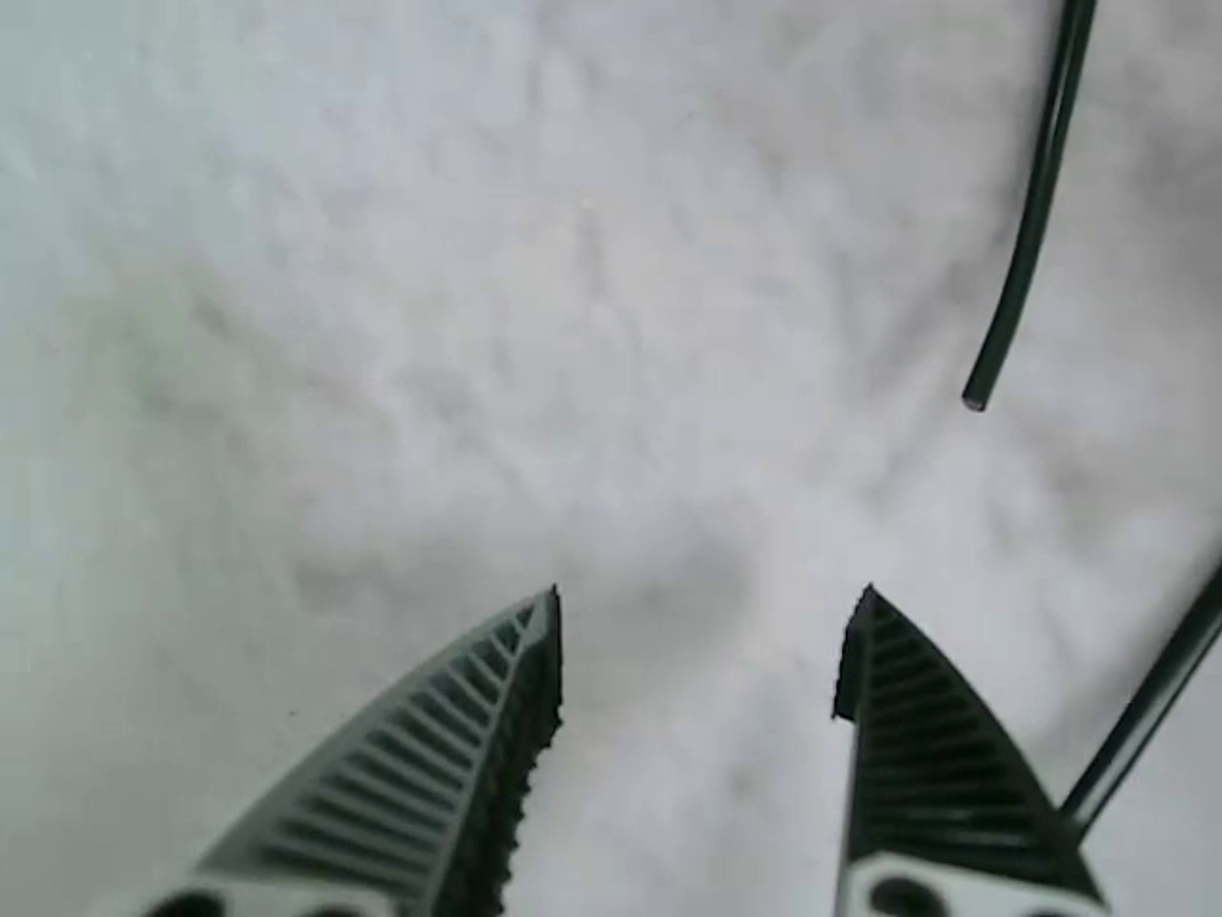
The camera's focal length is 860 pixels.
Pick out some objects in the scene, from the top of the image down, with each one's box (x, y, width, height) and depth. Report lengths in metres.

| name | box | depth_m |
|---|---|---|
| black cable | [962, 0, 134, 411] | 0.130 |
| black cable | [1060, 565, 162, 274] | 0.135 |

